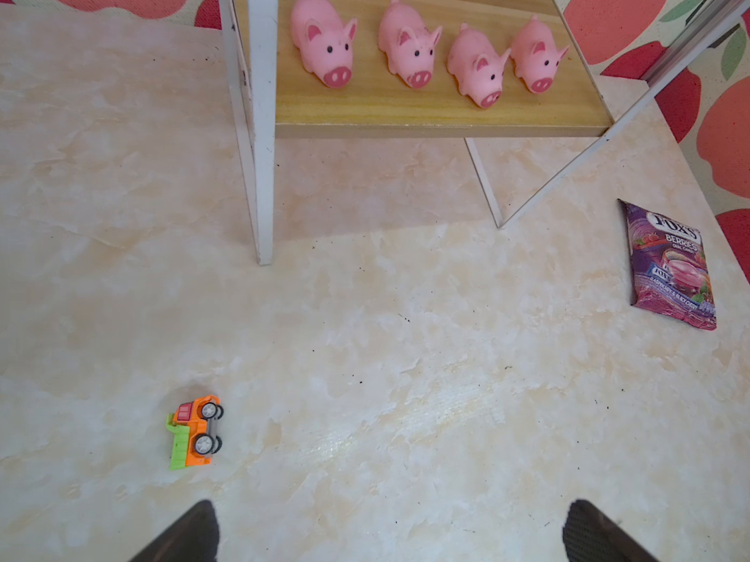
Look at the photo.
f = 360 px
Q: How far apart sideways are the gripper tips and the orange truck located at column 190, row 422, and in what direction?
1. left 147 mm
2. right 147 mm
A: 1
Q: How far into the scene is the orange truck located at column 190, row 422, counting from the camera?
1. 263 mm
2. 166 mm
3. 104 mm
4. 66 mm
A: 1
